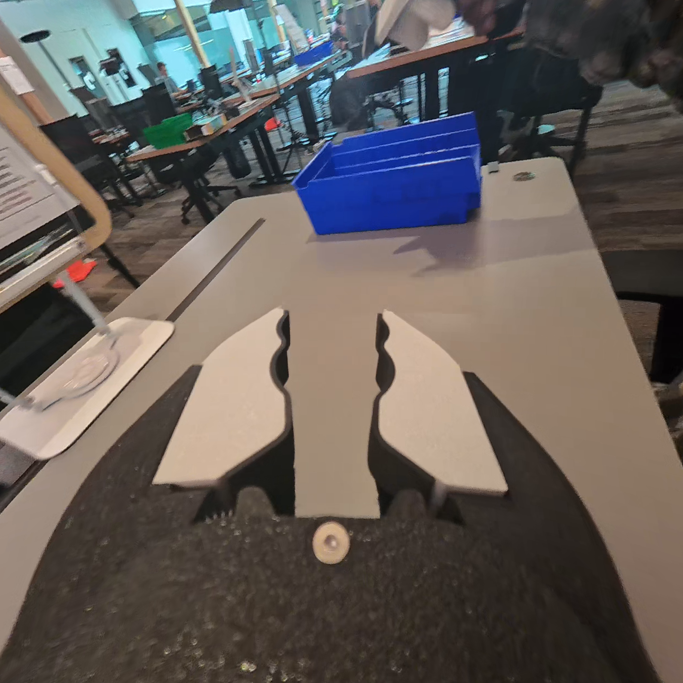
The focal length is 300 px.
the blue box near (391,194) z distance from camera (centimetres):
46.8
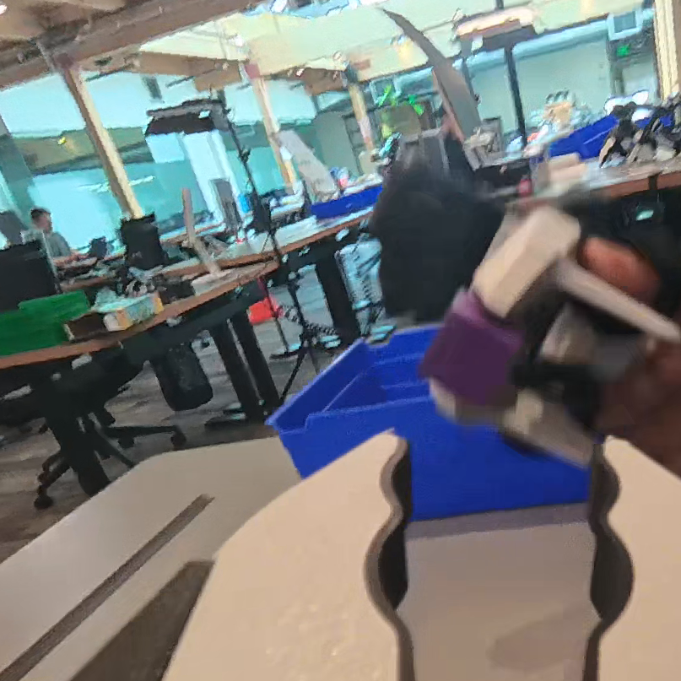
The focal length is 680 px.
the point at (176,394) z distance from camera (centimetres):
363.5
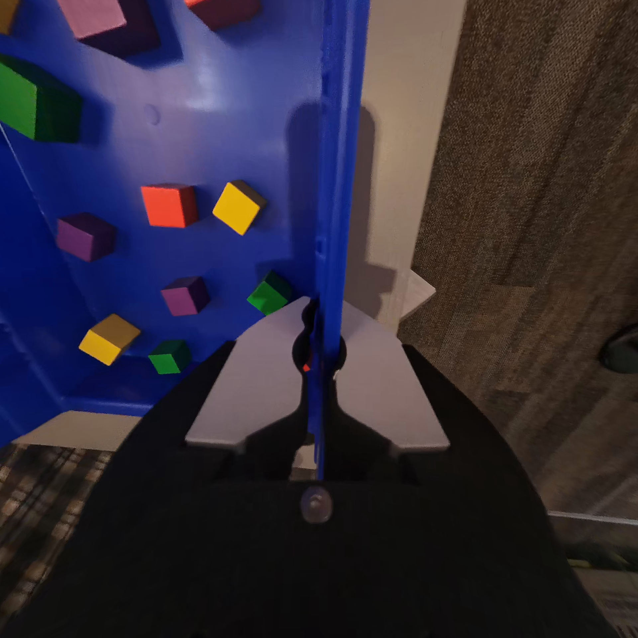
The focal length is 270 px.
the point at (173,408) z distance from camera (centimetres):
7.1
